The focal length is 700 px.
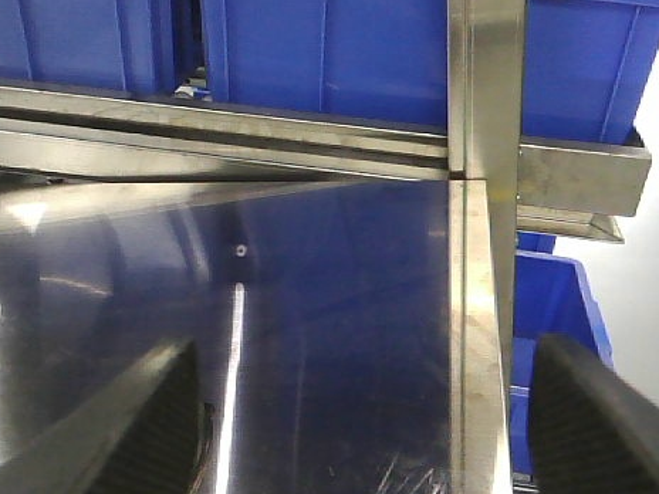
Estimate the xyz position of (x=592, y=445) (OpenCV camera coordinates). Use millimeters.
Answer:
(34, 26, 92)

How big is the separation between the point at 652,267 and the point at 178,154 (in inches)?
60.44

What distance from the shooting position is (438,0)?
66.1 centimetres

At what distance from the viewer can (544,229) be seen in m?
0.752

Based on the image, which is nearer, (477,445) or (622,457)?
(622,457)

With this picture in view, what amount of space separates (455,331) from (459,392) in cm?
5.7

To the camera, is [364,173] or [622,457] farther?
[364,173]

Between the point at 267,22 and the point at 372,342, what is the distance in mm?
383

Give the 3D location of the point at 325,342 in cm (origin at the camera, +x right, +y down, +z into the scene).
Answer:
(-0.2, 6.5, 48.3)

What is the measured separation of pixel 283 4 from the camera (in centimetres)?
69.3

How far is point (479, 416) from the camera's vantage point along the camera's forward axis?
41.6cm

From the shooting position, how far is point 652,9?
2.108 ft

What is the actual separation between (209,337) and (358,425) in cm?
13.5

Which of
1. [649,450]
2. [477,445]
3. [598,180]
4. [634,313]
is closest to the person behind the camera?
[649,450]

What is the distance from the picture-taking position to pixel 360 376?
0.453m

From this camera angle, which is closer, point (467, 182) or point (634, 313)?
point (467, 182)

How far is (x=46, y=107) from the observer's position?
747 millimetres

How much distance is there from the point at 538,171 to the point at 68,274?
0.451 m

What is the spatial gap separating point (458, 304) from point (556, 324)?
0.908m

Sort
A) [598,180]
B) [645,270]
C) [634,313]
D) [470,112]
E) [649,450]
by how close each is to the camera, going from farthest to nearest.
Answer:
[645,270] > [634,313] > [598,180] > [470,112] > [649,450]

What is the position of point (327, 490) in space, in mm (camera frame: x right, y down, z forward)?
(-1, 130, 383)

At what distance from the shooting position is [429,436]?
16.05 inches

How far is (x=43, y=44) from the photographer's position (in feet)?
2.397
